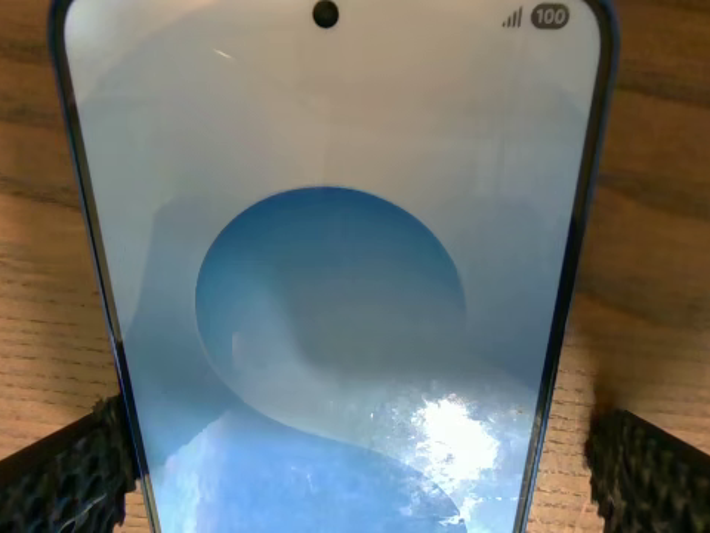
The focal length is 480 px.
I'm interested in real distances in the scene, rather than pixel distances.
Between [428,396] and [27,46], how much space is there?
83 millimetres

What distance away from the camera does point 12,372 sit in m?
0.095

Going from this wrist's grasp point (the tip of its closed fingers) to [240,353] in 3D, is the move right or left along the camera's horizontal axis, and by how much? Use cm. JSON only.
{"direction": "left", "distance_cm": 2.0}

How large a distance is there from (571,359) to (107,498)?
0.091m

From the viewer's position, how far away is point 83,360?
0.304 ft

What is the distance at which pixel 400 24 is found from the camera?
0.200ft

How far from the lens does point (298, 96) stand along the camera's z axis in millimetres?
64

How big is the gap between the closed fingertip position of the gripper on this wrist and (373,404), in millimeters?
15

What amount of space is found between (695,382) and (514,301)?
45mm

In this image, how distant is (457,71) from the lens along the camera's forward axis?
0.205 feet

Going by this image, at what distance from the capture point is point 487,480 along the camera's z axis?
89 millimetres

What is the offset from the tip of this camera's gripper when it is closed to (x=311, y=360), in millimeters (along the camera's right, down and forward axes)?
(-9, -18, -15)

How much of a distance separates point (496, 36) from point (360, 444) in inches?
2.72

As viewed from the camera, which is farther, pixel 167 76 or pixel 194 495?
pixel 194 495

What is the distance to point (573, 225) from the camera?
0.071 metres

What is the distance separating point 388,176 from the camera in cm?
6.8

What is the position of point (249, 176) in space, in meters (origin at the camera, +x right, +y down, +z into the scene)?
(-0.015, -0.013, 0.069)

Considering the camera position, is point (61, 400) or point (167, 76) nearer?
point (167, 76)

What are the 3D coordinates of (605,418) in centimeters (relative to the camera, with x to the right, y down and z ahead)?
(5.0, 3.0, 9.3)

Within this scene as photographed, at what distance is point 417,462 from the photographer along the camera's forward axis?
0.088 meters

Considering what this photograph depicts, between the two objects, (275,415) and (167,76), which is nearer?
(167,76)

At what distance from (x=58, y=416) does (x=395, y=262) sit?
7.8 cm

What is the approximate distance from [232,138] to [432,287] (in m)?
0.037

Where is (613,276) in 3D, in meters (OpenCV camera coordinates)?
(0.045, 0.002, 0.082)
